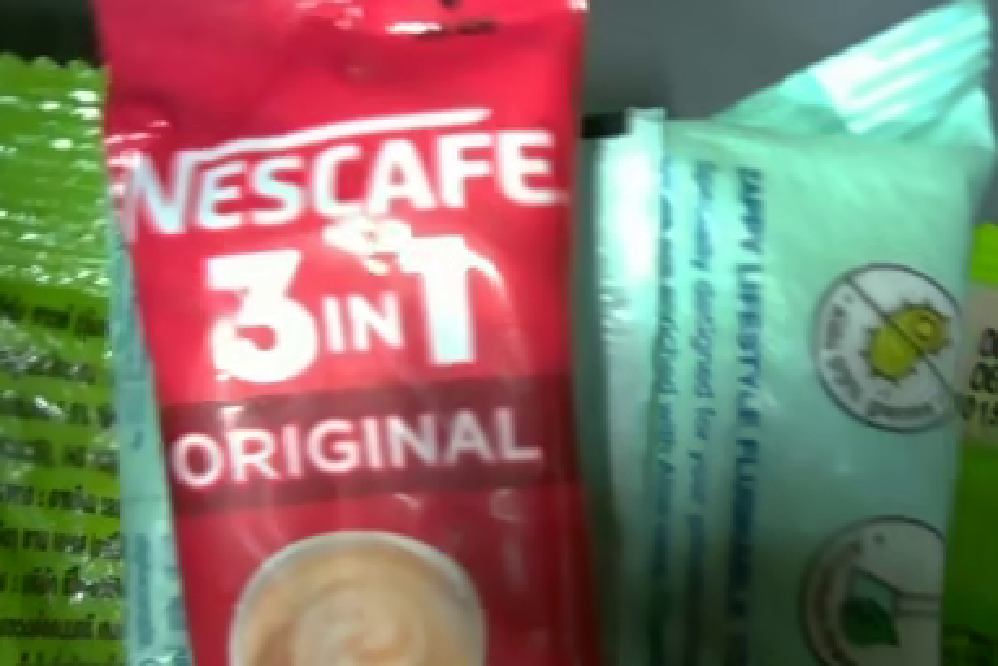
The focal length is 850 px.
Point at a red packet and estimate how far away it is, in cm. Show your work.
Pixel: (344, 115)
Opposite edges: (168, 457), (573, 444)
Apparent size = sqrt((573 - 168)^2 + (457 - 444)^2) = 405 px
True size: about 2.8 cm
Distance from the camera = focal length * true size / apparent size = 850 * 2.8 / 405 = 5.9 cm
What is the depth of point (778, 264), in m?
0.06
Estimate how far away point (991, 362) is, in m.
0.08
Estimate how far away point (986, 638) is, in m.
0.09
